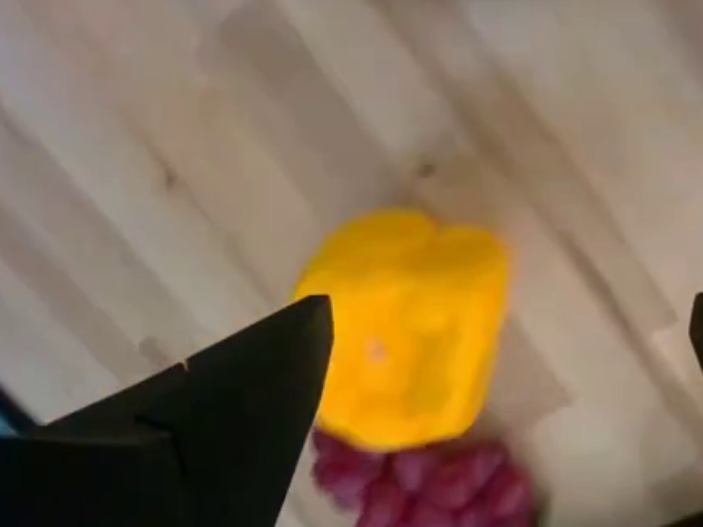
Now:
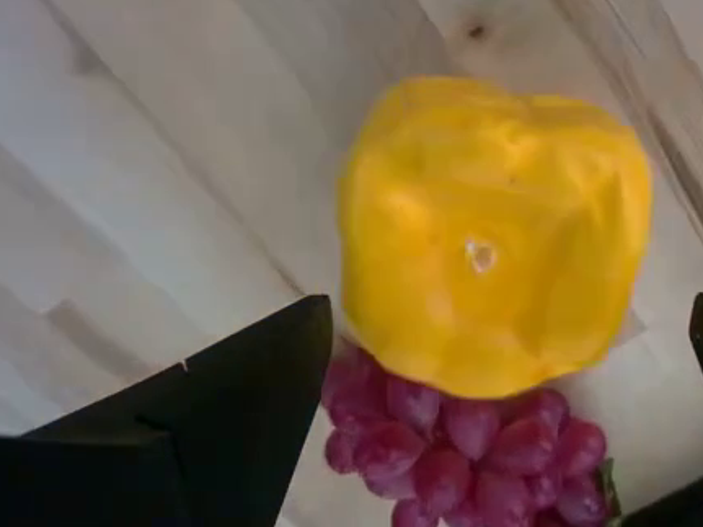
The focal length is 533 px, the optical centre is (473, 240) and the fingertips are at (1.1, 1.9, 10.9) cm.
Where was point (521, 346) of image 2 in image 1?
[402, 414]
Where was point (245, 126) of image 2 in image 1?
[268, 224]
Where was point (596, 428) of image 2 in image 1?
[525, 477]
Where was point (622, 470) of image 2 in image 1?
[559, 517]
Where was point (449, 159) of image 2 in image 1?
[363, 285]
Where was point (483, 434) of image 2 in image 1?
[420, 473]
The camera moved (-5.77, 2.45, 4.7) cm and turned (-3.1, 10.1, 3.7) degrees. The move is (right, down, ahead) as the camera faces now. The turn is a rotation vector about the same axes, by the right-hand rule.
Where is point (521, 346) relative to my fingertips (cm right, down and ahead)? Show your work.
In image 1: (402, 414)
Lens distortion: small
Without the rotation = (402, 414) rotated by (3.1, -10.1, -3.7) degrees = (316, 396)
Disparity in x = 316 − 521 = -205 px
Pixels from centre = 316 − 473 = -157 px
Depth = (focal length × move right − pixels from centre × move ahead) ÷ disparity = (533 × (-5.77) − (-157) × 4.7) ÷ (-205) = (-3075.41 − (-737.9)) ÷ (-205) = -2337.51 ÷ (-205) = 11.4 cm
Right of the camera = (x − centre x) × depth ÷ focal length = (521 − 473) × 11.4 ÷ 533 = 1.0 cm
Down from the camera = (y − centre y) × depth ÷ focal length = (346 − 240) × 11.4 ÷ 533 = 2.3 cm
From the fingertips = (right, down, depth) − fingertips = (1.0, 2.3, 11.4) − (1.1, 1.9, 10.9) = (-0.1, 0.4, 0.5) cm
Between the fingers? yes
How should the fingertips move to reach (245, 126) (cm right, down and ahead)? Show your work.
In image 1: (268, 224)
Lens distortion: small
Without the rotation = (268, 224) rotated by (3.1, -10.1, -3.7) degrees = (149, 210)
Disparity in x = 149 − 245 = -96 px
Pixels from centre = 149 − 473 = -324 px
Depth = (focal length × move right − pixels from centre × move ahead) ÷ disparity = (533 × (-5.77) − (-324) × 4.7) ÷ (-96) = (-3075.41 − (-1522.8)) ÷ (-96) = -1552.61 ÷ (-96) = 16.2 cm
Right of the camera = (x − centre x) × depth ÷ focal length = (245 − 473) × 16.2 ÷ 533 = -6.9 cm
Down from the camera = (y − centre y) × depth ÷ focal length = (126 − 240) × 16.2 ÷ 533 = -3.5 cm
From the fingertips = (right, down, depth) − fingertips = (-6.9, -3.5, 16.2) − (1.1, 1.9, 10.9) = (-8.0, -5.4, 5.3) cm
Between the fingers? no
